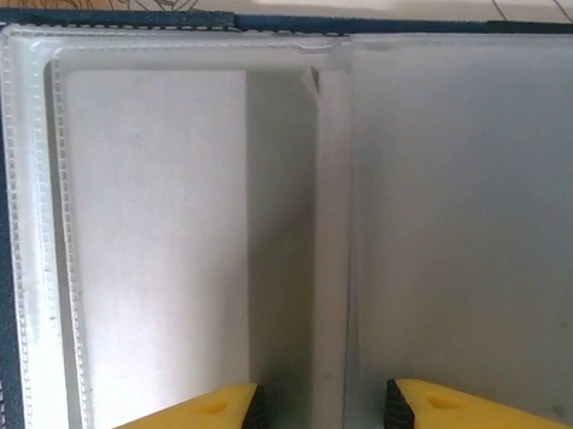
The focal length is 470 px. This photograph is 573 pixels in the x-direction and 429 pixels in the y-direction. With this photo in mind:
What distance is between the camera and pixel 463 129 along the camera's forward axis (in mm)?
75

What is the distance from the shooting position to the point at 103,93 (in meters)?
0.090

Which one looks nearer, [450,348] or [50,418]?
[450,348]

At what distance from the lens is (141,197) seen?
0.301 ft

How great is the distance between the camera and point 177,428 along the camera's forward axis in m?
0.073

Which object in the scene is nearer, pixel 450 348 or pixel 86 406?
pixel 450 348

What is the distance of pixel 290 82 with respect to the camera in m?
0.081

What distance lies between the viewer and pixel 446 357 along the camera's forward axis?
8.3 cm

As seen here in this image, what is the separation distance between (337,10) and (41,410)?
10.6 cm

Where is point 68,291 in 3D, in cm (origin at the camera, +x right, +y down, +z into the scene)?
(-4.5, 1.6, 10.0)

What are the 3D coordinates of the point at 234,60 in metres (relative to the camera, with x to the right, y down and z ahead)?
(-0.009, -0.027, 0.083)

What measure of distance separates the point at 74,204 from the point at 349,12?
0.064 meters

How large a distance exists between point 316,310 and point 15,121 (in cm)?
6.9

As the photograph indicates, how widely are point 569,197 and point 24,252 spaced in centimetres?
10.5

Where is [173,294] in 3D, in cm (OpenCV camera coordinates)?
(-2.2, 1.6, 9.3)

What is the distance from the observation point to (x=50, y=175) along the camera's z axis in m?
0.096

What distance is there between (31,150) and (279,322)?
0.059m

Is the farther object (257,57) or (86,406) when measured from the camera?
(86,406)

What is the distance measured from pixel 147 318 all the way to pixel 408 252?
0.174 ft

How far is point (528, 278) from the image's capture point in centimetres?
7.7

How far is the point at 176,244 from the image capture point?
0.091 meters
